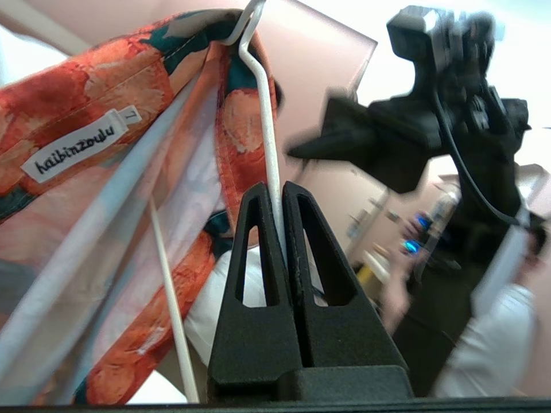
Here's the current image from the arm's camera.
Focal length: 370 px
[request] Checking: how far is the spot at pixel (104, 194) from my camera right now?
[reply] 6.6 inches.
[request] Compare the depth of the spot at pixel (132, 193) and the spot at pixel (17, 27). Which is farther?
[reply] The spot at pixel (17, 27).
[request] what depth is the spot at pixel (95, 165) at
[reply] 6.5 inches.
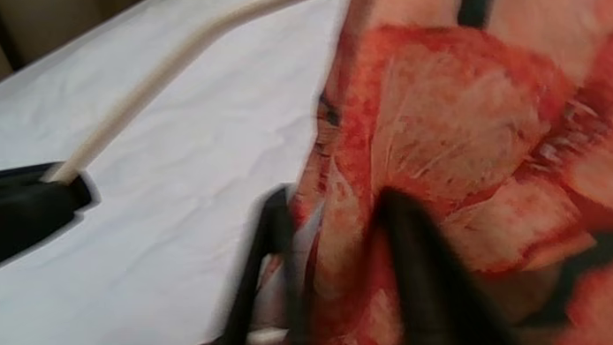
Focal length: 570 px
[request] Checking: how far is the spot at pixel (209, 143) from my camera right now?
[reply] 28.8 inches.
[request] Compare the depth of the spot at pixel (145, 256) and the spot at pixel (94, 117). Which is farther?
[reply] The spot at pixel (94, 117).
[request] what depth is the spot at pixel (57, 195) at
[reply] 5.3 inches.
